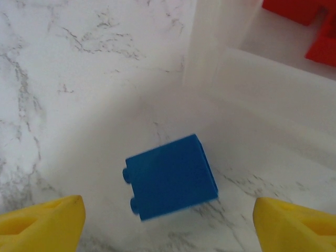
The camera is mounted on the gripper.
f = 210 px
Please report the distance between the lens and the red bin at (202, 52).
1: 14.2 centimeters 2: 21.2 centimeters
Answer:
1
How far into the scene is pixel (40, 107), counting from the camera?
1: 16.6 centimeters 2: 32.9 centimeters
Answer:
1
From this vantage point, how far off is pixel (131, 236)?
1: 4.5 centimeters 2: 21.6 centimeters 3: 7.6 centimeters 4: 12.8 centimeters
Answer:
4
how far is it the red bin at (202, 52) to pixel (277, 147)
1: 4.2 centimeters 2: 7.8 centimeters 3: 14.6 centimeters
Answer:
2
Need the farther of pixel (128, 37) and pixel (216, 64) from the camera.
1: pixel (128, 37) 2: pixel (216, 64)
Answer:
1
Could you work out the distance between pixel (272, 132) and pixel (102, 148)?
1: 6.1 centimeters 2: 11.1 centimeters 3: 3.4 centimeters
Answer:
2
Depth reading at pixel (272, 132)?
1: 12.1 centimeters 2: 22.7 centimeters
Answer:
1
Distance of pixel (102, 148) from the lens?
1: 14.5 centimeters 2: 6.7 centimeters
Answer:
1
